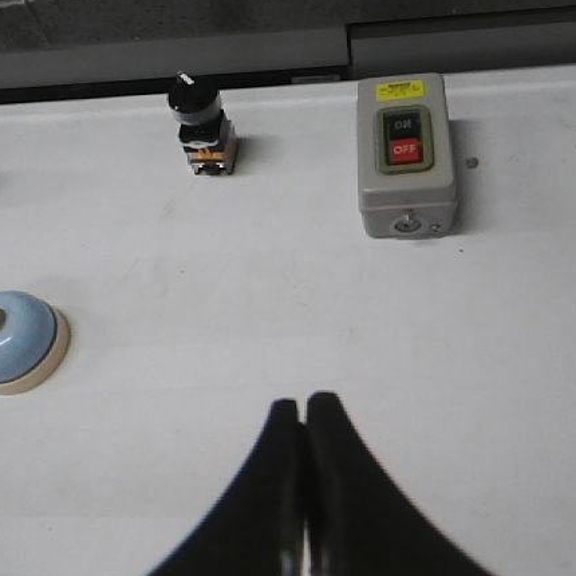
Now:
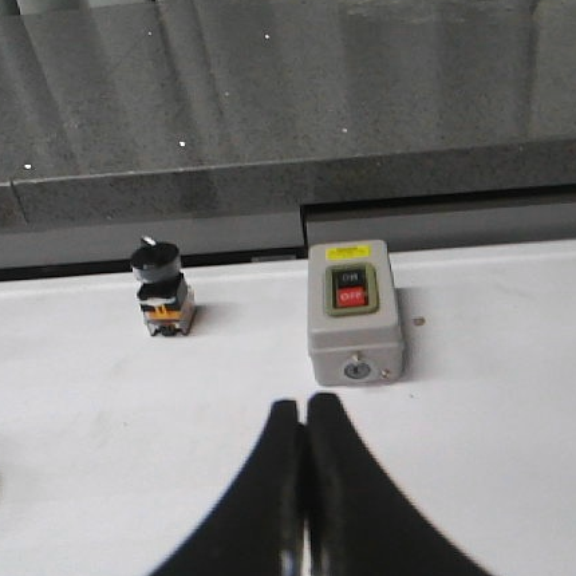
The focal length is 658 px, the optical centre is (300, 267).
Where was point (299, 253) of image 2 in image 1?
[343, 74]
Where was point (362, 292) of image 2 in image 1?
[416, 145]
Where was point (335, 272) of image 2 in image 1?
[387, 117]
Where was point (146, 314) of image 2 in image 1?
[189, 154]
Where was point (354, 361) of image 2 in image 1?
[405, 218]
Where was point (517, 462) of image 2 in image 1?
[560, 322]
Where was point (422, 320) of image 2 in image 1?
[476, 162]
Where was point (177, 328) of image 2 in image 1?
[221, 168]
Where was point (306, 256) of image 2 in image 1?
[350, 78]
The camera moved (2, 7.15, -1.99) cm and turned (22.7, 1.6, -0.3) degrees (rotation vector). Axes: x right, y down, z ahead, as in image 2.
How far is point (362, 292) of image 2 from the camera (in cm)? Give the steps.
Same point in image 1: (416, 145)
Lens distortion: small
With the camera's turn undone = (416, 145) rotated by (-22.7, -1.6, 0.3) degrees = (398, 410)
Disparity in y = 410 - 292 = 118 px
Pixels from centre = 410 - 267 = 143 px
Depth = (focal length · move down - pixels from centre · move ahead) / disparity = (658 · 7.15 - 143 · (-1.99)) / 118 = (4704.7 - (-284.57)) / 118 = 4989.27 / 118 = 42.3 cm
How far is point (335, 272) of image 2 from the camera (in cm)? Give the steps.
Same point in image 1: (387, 117)
Lens distortion: small
With the camera's turn undone = (387, 117) rotated by (-22.7, -1.6, 0.3) degrees = (367, 382)
Disparity in y = 382 - 272 = 110 px
Pixels from centre = 382 - 267 = 115 px
Depth = (focal length · move down - pixels from centre · move ahead) / disparity = (658 · 7.15 - 115 · (-1.99)) / 110 = (4704.7 - (-228.85)) / 110 = 4933.55 / 110 = 44.9 cm
